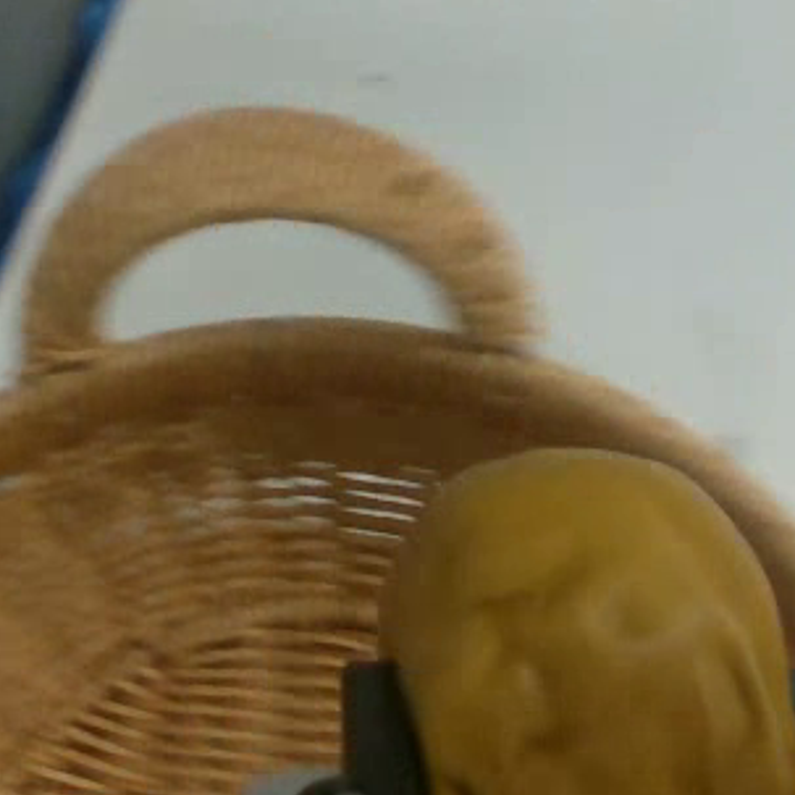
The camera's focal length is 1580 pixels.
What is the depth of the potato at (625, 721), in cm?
15.7
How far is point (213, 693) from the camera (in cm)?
36.9
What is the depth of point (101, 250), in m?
0.318
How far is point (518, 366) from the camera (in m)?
0.325
